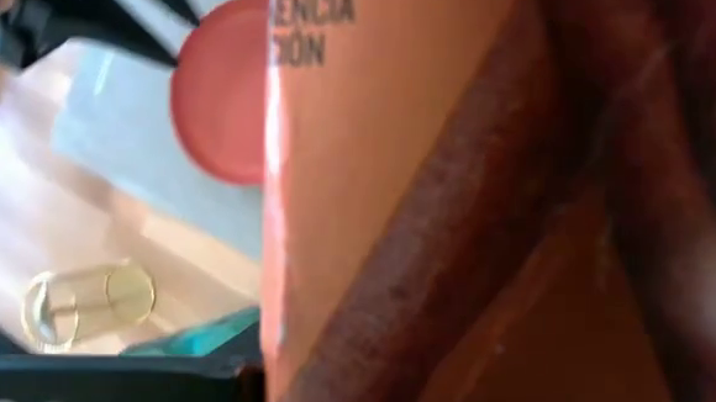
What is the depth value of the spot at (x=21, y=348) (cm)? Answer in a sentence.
That's 56.0 cm.
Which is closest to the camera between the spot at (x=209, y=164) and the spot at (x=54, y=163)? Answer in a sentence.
The spot at (x=209, y=164) is in front.
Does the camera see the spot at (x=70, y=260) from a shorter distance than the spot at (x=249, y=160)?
nope
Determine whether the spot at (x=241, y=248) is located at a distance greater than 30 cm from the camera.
yep
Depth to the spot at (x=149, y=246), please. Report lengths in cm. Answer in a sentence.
That's 49.5 cm.
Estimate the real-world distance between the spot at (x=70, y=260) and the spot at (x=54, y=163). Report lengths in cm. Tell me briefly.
Approximately 13.7 cm.
